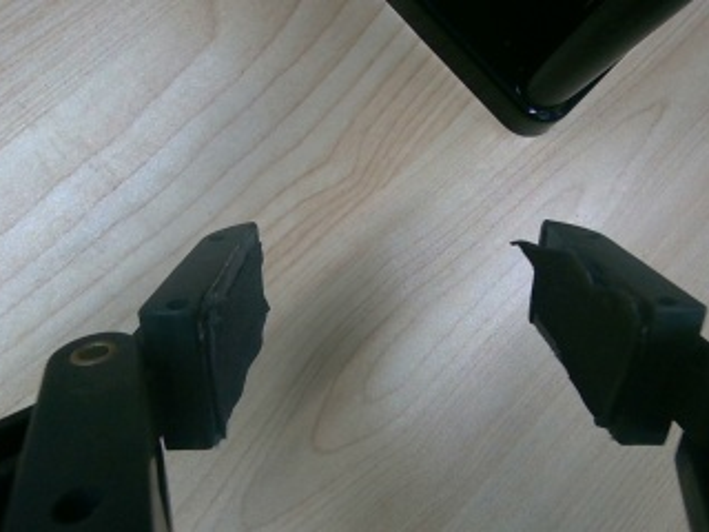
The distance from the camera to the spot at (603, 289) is 8 centimeters.
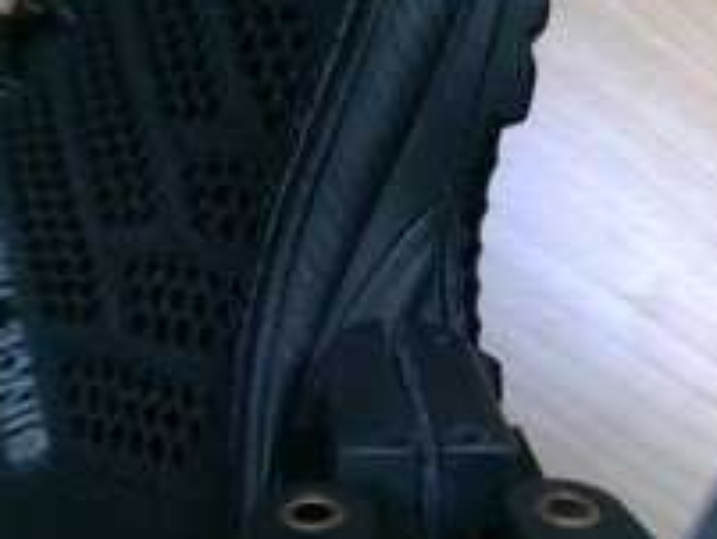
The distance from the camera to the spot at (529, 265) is 21 centimeters.
